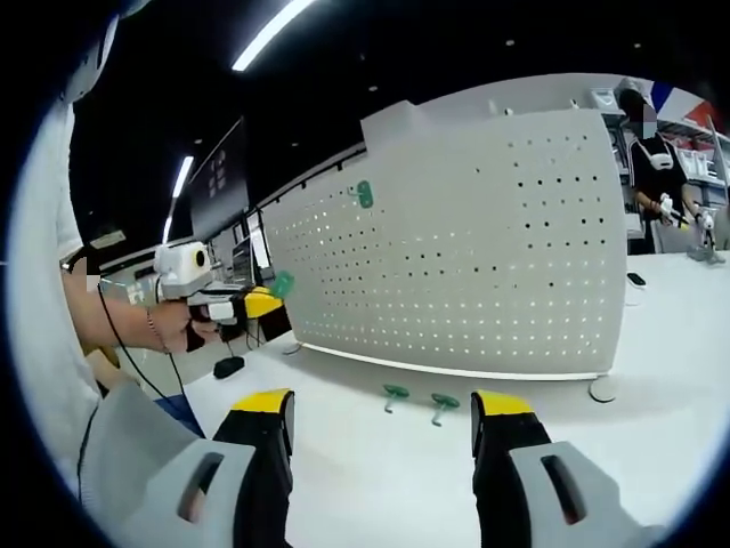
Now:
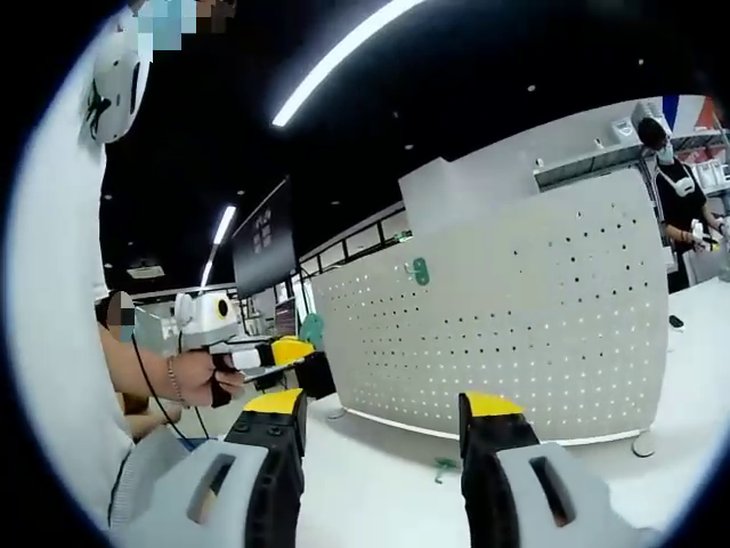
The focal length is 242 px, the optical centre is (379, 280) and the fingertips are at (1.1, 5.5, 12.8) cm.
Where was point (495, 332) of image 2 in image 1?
[447, 260]
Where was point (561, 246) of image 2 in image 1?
[516, 174]
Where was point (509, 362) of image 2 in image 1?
[458, 287]
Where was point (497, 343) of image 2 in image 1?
[449, 270]
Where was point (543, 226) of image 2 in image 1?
[498, 152]
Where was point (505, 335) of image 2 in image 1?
[457, 261]
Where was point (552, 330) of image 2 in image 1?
[504, 258]
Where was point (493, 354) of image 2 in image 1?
[443, 281]
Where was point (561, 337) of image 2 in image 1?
[513, 266]
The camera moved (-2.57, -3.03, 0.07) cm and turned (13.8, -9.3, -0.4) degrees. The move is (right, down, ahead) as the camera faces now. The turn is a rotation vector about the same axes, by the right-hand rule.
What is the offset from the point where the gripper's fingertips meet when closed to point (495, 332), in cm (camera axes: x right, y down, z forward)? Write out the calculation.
In image 1: (447, 260)
Lens distortion: too large to triangulate
Estimated depth ≈ 31.4 cm
Right of the camera ≈ 16.8 cm
Down from the camera ≈ 7.5 cm
Offset = (right, down, depth) - fingertips = (16.8, 7.5, 31.4) - (1.1, 5.5, 12.8) = (15.7, 2.0, 18.6) cm
Is that point where the fingertips would close? no
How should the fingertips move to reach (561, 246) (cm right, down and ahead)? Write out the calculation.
In image 1: (516, 174)
Lens distortion: too large to triangulate
Estimated depth ≈ 23.8 cm
Right of the camera ≈ 23.0 cm
Down from the camera ≈ -4.4 cm
Offset = (right, down, depth) - fingertips = (23.0, -4.4, 23.8) - (1.1, 5.5, 12.8) = (21.9, -9.9, 11.0) cm
Is that point where the fingertips would close? no
